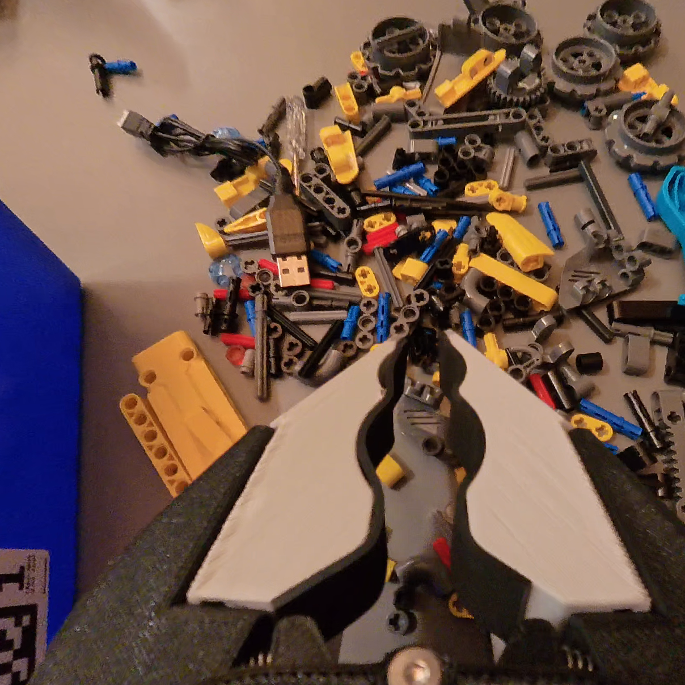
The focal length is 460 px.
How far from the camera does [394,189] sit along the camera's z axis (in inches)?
8.52

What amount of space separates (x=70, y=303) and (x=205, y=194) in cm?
7.7

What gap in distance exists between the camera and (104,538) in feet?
0.57

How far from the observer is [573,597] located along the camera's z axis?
2.21 inches

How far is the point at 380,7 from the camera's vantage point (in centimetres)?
28.3

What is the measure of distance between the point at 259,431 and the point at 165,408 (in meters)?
0.10

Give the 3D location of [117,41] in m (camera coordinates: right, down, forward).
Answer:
(-0.120, -0.165, 0.301)

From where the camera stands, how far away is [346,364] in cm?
18.3

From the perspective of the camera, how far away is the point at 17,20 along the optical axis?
0.32 m

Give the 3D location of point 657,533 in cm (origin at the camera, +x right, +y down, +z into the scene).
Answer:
(5.0, 3.1, 6.3)

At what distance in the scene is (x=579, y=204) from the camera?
0.657 feet

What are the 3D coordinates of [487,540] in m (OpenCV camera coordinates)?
(0.023, 0.031, 0.066)

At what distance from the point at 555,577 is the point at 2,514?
0.503ft

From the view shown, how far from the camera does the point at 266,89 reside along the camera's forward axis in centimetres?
26.6

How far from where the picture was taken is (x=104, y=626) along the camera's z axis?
0.208ft

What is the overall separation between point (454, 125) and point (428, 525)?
0.595 feet
